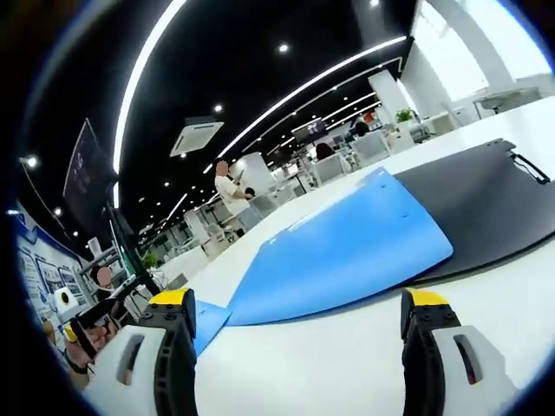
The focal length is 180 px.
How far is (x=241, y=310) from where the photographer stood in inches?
9.59

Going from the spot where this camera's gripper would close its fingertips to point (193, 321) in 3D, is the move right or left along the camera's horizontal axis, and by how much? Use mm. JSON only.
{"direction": "left", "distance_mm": 78}

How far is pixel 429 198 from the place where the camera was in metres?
0.208

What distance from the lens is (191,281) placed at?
22.30 inches

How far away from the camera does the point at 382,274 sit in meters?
0.155

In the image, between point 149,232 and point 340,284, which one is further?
point 149,232

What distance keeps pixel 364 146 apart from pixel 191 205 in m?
4.808

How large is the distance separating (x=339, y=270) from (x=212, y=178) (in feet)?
17.500

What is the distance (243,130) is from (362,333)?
478.2 cm

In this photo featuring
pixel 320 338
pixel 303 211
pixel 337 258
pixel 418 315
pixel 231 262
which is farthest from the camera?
pixel 303 211

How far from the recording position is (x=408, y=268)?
0.453 ft

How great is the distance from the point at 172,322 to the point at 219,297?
1.019 ft

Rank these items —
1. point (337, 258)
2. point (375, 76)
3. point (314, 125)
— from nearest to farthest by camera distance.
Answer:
point (337, 258), point (314, 125), point (375, 76)

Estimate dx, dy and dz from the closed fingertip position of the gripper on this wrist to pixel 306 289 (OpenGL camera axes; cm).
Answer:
(0.1, -4.3, -8.8)

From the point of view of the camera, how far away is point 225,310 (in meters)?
0.262

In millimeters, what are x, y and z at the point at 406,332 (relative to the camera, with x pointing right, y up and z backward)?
(57, -64, -68)

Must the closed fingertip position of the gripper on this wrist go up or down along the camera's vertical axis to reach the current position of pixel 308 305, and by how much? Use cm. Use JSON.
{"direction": "down", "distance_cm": 5.1}

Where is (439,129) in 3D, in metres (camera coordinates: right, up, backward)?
(2.480, 1.422, -2.260)

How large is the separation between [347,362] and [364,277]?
0.289ft

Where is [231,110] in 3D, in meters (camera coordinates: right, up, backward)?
(-1.338, 2.065, -3.200)

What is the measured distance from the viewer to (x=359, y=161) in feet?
7.989

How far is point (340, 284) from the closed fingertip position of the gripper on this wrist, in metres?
0.072

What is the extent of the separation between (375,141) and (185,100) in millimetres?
2974

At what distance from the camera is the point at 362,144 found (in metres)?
2.328

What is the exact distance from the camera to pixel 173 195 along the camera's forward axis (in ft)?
15.241

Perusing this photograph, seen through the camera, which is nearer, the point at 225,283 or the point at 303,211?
the point at 225,283

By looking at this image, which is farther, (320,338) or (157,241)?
(157,241)
